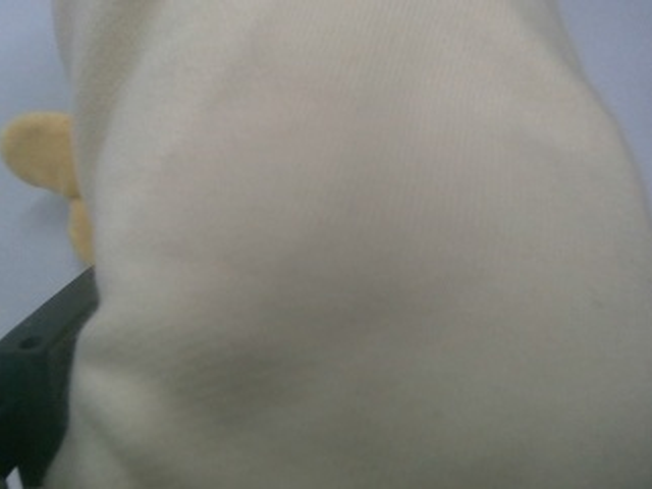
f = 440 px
Give me the range from the camera to point [17, 457]. Answer in centimetres. Leave out the unit. Answer: 6.4
How far is point [272, 216] from me, looking through this camera, in centimetres? Leave out the unit. Answer: 5.6
Let me know the depth of point [98, 467]. Answer in centimetres. Leave out the unit. Answer: 5.7
